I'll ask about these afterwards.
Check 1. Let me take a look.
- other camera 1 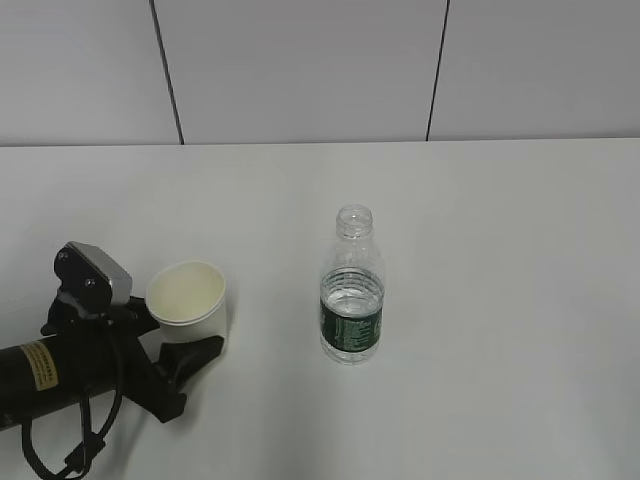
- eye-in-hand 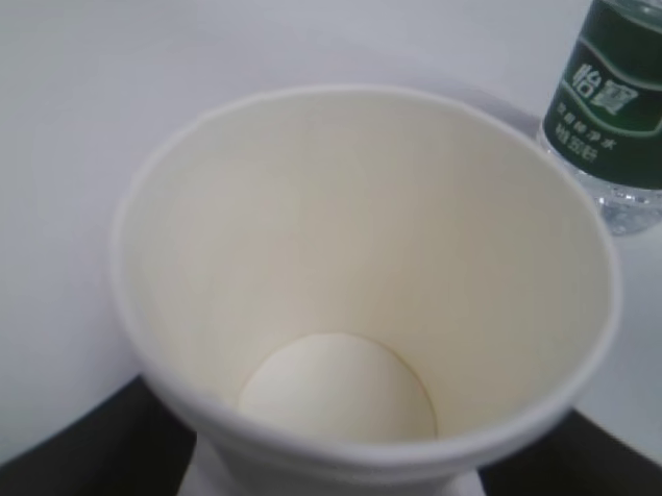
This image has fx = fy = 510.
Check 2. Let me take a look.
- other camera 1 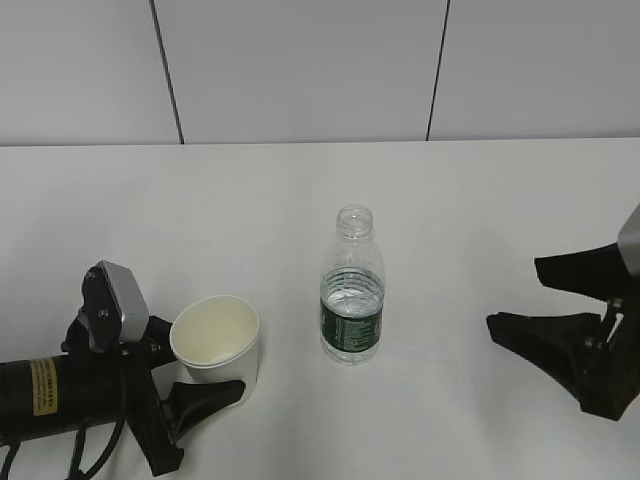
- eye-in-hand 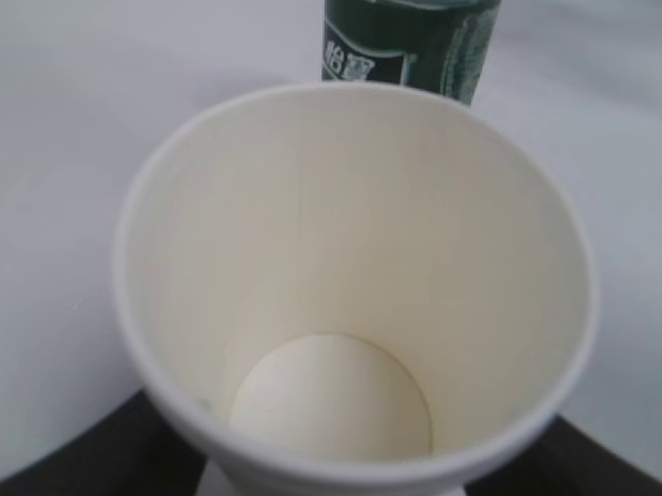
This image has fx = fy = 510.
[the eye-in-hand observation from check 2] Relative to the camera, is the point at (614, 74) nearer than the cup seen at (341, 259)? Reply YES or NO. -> NO
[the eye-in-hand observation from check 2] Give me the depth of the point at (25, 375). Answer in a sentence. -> The point at (25, 375) has a depth from the camera of 147mm.
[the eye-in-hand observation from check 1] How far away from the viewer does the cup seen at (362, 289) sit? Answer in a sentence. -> The camera sees the cup seen at (362, 289) at a depth of 142mm.
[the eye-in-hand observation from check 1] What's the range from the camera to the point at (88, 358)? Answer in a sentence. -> The range from the camera to the point at (88, 358) is 149mm.
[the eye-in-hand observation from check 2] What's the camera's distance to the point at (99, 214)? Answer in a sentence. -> From where the picture was taken, the point at (99, 214) is about 191mm away.
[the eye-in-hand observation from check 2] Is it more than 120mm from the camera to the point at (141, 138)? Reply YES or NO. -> YES
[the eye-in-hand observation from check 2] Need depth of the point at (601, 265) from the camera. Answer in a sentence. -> Along the camera's viewing axis, the point at (601, 265) is 188mm out.
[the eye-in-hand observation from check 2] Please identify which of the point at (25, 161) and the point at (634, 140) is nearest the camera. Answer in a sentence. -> Looking at the point at (25, 161) and the point at (634, 140), what sits nearer the lens is the point at (25, 161).
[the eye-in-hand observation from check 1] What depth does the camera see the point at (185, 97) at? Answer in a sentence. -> Seen from the camera, the point at (185, 97) lies at a depth of 247mm.
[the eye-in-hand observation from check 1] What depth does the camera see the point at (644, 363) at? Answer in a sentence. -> The camera is separated from the point at (644, 363) by 158mm.
